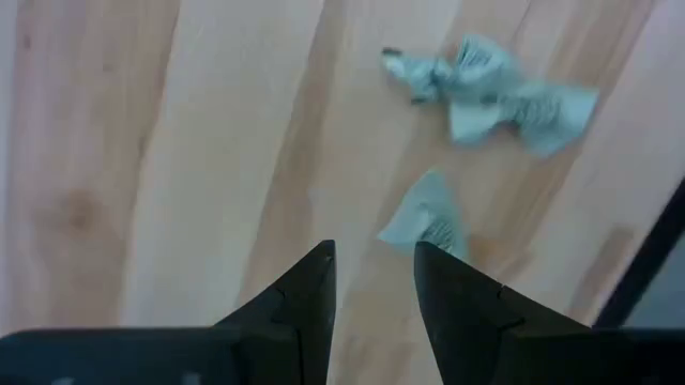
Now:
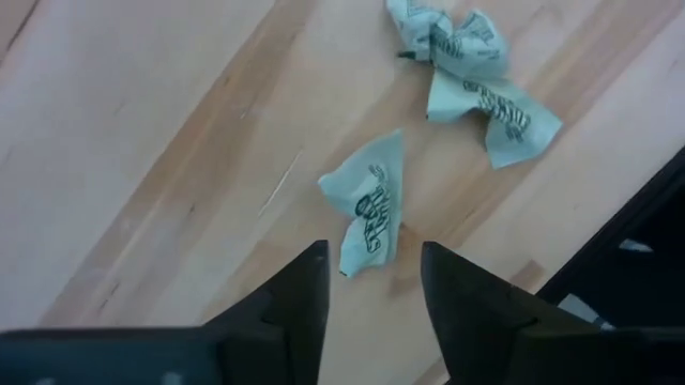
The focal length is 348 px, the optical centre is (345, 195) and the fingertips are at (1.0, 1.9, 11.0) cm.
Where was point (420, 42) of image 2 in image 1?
[426, 89]
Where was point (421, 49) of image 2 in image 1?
[429, 95]
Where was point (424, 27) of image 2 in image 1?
[424, 77]
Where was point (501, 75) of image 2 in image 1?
[514, 79]
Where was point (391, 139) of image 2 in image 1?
[427, 178]
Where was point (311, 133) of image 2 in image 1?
[359, 195]
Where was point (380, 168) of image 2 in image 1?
[428, 203]
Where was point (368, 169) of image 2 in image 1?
[419, 208]
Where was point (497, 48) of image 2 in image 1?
[499, 62]
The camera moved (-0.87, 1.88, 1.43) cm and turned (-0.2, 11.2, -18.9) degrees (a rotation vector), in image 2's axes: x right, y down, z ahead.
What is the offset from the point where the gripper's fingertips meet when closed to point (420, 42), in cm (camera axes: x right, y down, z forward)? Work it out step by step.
Match in image 1: (426, 89)
Lens distortion: small
With the camera's turn undone = (426, 89) rotated by (0.2, -11.2, 18.9) degrees = (387, 111)
Disparity in y = 111 - 42 = 69 px
Pixels from centre = 111 - 195 = -84 px
Depth = (focal length · move down - pixels from centre · move ahead) / disparity = (348 · 1.88 - (-84) · 1.43) / 69 = (654.24 - (-120.12)) / 69 = 774.36 / 69 = 11.2 cm
Right of the camera = (x - centre x) · depth / focal length = (420 - 345) · 11.2 / 348 = 2.4 cm
Down from the camera = (y - centre y) · depth / focal length = (42 - 195) · 11.2 / 348 = -4.9 cm
Offset = (right, down, depth) - fingertips = (2.4, -4.9, 11.2) - (1.0, 1.9, 11.0) = (1.4, -6.8, 0.2) cm
If I closed now, would that point be between the fingertips? no
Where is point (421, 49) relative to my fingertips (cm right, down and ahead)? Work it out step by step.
Match in image 1: (429, 95)
Lens distortion: small
With the camera's turn undone = (429, 95) rotated by (0.2, -11.2, 18.9) degrees = (387, 118)
Disparity in y = 118 - 49 = 69 px
Pixels from centre = 118 - 195 = -77 px
Depth = (focal length · move down - pixels from centre · move ahead) / disparity = (348 · 1.88 - (-77) · 1.43) / 69 = (654.24 - (-110.11)) / 69 = 764.35 / 69 = 11.1 cm
Right of the camera = (x - centre x) · depth / focal length = (421 - 345) · 11.1 / 348 = 2.4 cm
Down from the camera = (y - centre y) · depth / focal length = (49 - 195) · 11.1 / 348 = -4.7 cm
Offset = (right, down, depth) - fingertips = (2.4, -4.7, 11.1) - (1.0, 1.9, 11.0) = (1.4, -6.6, 0.1) cm
If I closed now, would that point be between the fingertips? no
